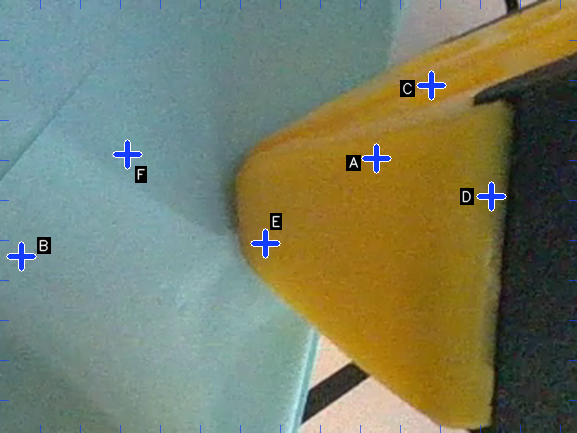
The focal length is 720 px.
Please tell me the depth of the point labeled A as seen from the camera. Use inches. 2.8 inches
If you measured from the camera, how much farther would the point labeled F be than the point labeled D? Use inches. 0.9 inches
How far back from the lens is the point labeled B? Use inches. 3.1 inches
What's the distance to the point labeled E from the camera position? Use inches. 3.6 inches
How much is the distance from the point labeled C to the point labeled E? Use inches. 1.1 inches
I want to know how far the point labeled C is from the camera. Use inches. 3.3 inches
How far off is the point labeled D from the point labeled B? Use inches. 2.0 inches
